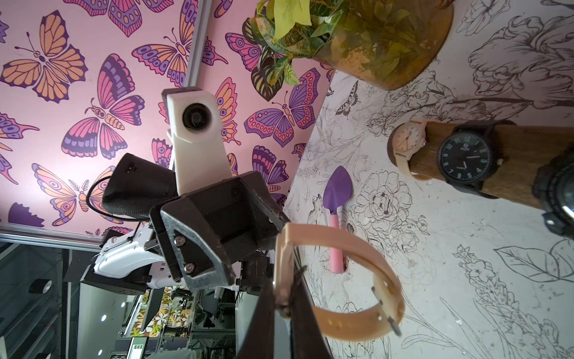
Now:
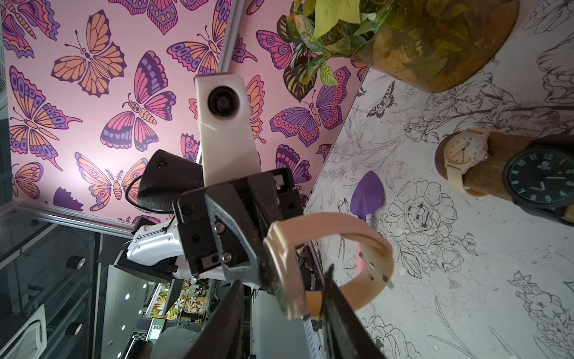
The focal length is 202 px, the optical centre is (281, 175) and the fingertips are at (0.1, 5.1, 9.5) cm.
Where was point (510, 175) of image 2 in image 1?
[442, 158]
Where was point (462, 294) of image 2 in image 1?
[418, 271]
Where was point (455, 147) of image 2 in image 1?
[401, 136]
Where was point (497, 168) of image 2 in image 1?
[433, 153]
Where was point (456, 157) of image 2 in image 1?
[401, 145]
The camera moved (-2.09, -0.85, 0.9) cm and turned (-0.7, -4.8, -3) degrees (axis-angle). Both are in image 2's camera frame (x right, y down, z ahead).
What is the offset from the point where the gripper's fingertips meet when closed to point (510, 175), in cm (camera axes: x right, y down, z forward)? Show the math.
Same point in image 1: (442, 158)
Lens distortion: small
With the camera's turn undone = (442, 158) rotated by (0.7, 4.8, 3) degrees = (473, 164)
Shift in x = 473 − 510 = -37 px
Pixels from centre = 473 − 281 = 192 px
Depth = (focal length × move right − pixels from centre × move ahead) ÷ shift = (202 × (-2.09) − 192 × 0.9) ÷ (-37) = (-422.18 − 172.8) ÷ (-37) = -594.98 ÷ (-37) = 16.1 cm
Right of the camera = (x − centre x) × depth ÷ focal length = (510 − 281) × 16.1 ÷ 202 = 18.3 cm
Down from the camera = (y − centre y) × depth ÷ focal length = (175 − 175) × 16.1 ÷ 202 = 0.0 cm
From the fingertips = (right, down, depth) − fingertips = (18.3, 0.0, 16.1) − (0.1, 5.1, 9.5) = (18.2, -5.1, 6.6) cm
Is that point where the fingertips would close? no
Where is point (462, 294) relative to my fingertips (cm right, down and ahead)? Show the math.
Same point in image 1: (418, 271)
Lens distortion: small
With the camera's turn undone = (418, 271) rotated by (0.7, 4.8, 3) degrees = (438, 282)
Shift in x = 438 − 462 = -24 px
Pixels from centre = 438 − 281 = 157 px
Depth = (focal length × move right − pixels from centre × move ahead) ÷ shift = (202 × (-2.09) − 157 × 0.9) ÷ (-24) = (-422.18 − 141.3) ÷ (-24) = -563.48 ÷ (-24) = 23.5 cm
Right of the camera ≈ 21.1 cm
Down from the camera ≈ 12.9 cm
From the fingertips = (right, down, depth) − fingertips = (21.1, 12.9, 23.5) − (0.1, 5.1, 9.5) = (21.0, 7.8, 14.0) cm
Is that point where the fingertips would close? no
